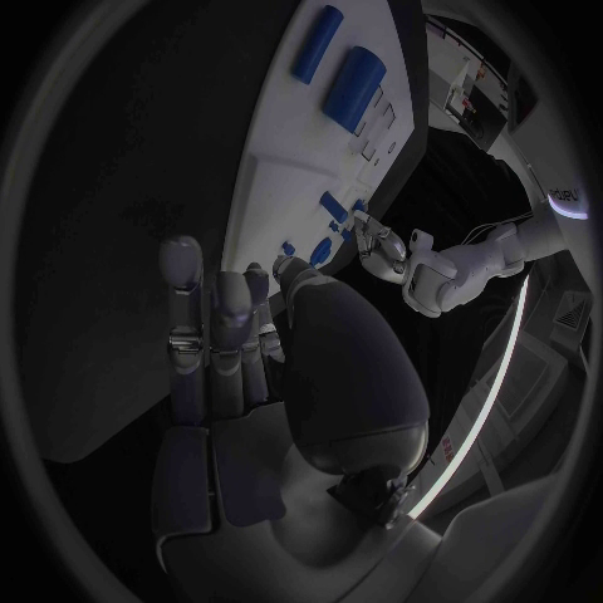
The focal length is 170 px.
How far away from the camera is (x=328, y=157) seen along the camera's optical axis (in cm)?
16.8

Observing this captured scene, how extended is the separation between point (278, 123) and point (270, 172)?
0.033 metres

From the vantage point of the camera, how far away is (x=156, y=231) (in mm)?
96

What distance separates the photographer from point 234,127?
3.52 inches

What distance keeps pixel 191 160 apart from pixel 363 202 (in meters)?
0.348

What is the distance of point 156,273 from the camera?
117 mm

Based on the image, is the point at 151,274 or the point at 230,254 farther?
the point at 230,254

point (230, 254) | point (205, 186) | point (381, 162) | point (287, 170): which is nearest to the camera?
point (205, 186)

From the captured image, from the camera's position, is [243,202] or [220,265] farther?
[220,265]

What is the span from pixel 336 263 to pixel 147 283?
610mm

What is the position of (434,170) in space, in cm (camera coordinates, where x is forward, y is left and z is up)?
(81.6, -96.2, 74.3)

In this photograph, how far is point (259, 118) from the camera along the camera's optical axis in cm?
9.0

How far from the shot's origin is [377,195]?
0.415 m

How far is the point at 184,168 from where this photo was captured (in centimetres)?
8.5

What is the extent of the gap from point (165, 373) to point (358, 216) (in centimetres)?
42.7

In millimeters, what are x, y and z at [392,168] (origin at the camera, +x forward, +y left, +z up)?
(347, -248, 277)

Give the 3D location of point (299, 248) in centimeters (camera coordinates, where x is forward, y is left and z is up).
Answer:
(25.8, -0.3, 6.7)

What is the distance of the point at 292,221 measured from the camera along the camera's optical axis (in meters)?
0.191

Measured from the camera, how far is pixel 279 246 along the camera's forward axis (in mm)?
208

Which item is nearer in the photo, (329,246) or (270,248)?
(270,248)

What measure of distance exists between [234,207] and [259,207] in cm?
2.2

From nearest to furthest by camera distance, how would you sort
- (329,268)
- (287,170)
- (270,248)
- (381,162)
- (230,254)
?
(287,170) < (230,254) < (270,248) < (381,162) < (329,268)
